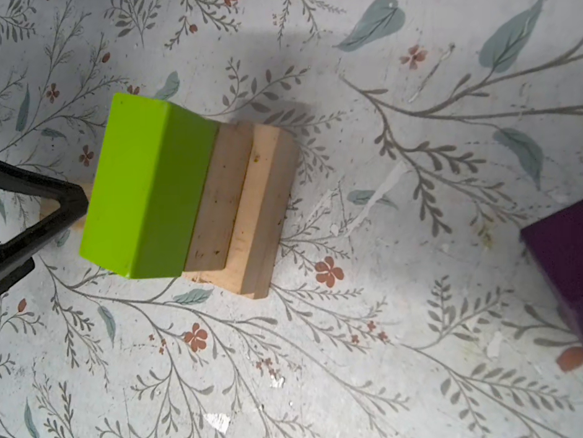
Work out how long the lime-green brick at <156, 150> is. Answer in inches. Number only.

2.3

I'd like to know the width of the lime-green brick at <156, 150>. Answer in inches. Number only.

1.5

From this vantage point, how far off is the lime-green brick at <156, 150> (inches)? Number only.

5.7

